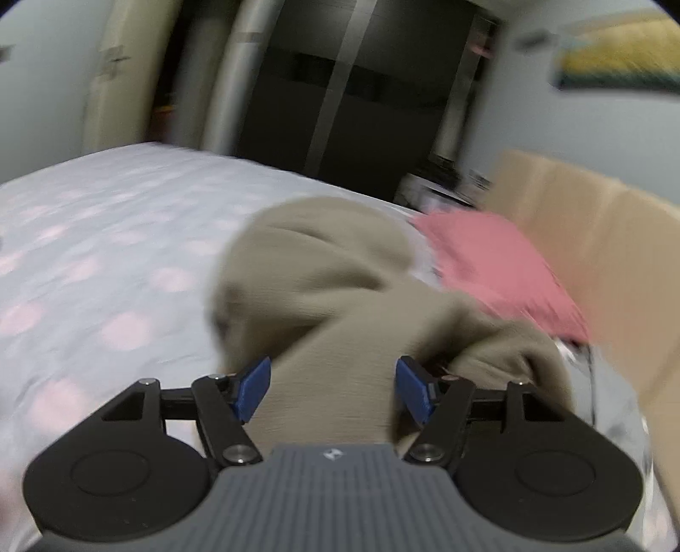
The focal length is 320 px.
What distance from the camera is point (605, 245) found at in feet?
2.308

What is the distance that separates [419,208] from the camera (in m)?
1.748

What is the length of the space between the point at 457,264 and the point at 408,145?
1668 mm

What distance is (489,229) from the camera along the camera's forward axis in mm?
1007

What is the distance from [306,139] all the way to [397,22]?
120.4 centimetres

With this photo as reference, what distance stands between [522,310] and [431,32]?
2.251 meters

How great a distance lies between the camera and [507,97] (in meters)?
1.646

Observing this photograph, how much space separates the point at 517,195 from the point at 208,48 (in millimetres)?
3458

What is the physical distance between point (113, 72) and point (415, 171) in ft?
7.641

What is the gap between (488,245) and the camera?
0.925 m

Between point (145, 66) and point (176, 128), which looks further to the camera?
point (176, 128)

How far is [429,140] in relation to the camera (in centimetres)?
217.6

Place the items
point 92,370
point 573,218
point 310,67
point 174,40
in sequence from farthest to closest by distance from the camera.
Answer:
point 174,40
point 310,67
point 573,218
point 92,370

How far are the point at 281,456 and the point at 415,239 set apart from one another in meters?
1.154

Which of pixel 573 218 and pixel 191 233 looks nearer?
pixel 191 233

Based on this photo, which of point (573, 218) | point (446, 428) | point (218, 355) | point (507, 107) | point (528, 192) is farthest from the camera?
point (507, 107)

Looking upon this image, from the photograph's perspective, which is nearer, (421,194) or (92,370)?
(92,370)

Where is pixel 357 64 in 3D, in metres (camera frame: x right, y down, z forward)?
(0.158, -1.650, 1.938)

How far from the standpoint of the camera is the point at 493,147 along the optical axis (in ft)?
5.808

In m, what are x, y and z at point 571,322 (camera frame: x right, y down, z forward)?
(0.661, 0.101, 0.709)

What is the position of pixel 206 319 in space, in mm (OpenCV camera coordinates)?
(-197, 50, 457)

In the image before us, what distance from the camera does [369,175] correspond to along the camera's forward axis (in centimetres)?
233.0

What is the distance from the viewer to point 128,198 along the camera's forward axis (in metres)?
0.734
